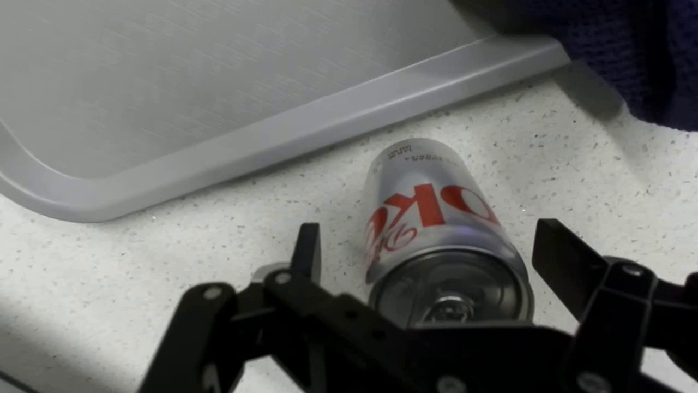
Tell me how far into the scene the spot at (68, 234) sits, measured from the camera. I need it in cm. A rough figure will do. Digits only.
25

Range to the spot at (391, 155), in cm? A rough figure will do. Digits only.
19

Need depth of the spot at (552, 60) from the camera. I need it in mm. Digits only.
174

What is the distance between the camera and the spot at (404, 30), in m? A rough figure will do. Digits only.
0.19

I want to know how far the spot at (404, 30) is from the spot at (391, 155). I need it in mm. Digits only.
58

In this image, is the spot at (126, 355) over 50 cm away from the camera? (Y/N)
N

